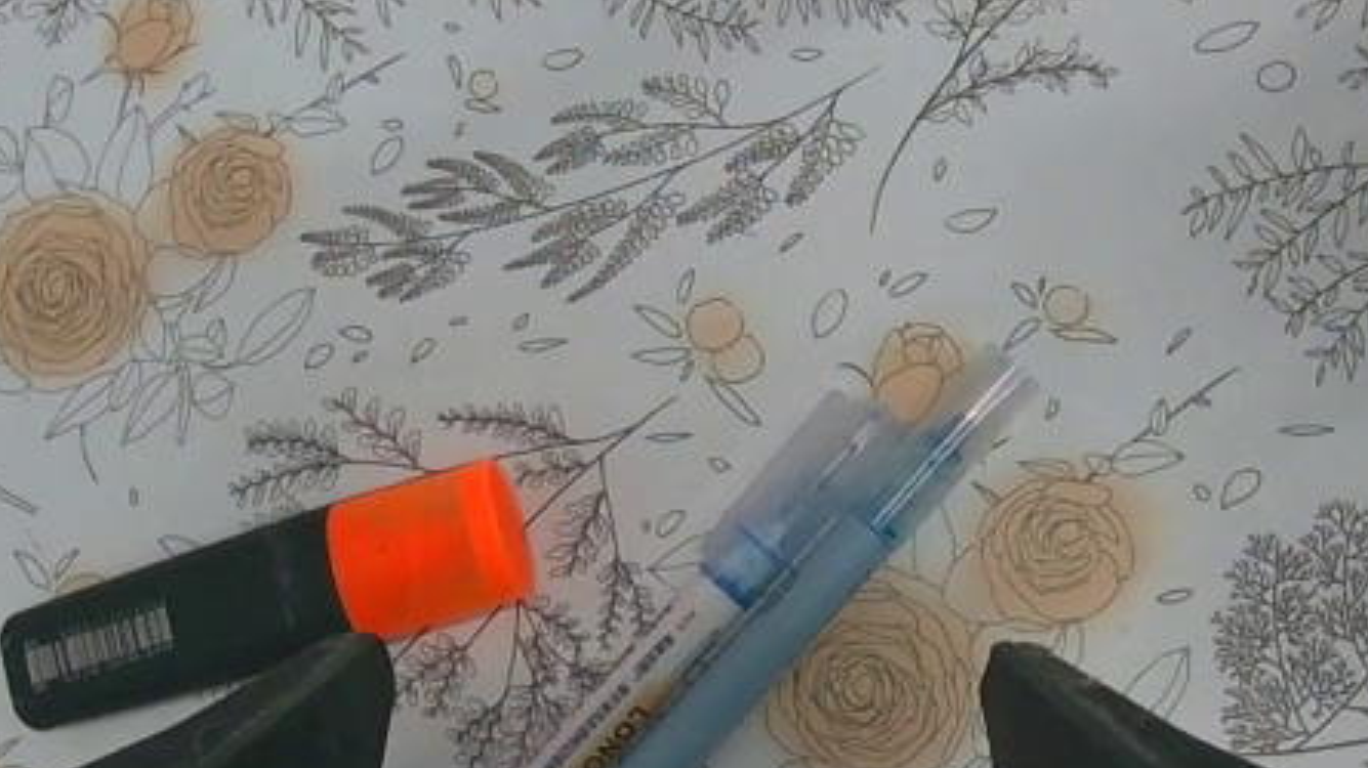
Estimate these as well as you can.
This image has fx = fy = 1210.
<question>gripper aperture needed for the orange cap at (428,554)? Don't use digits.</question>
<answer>Three centimetres</answer>
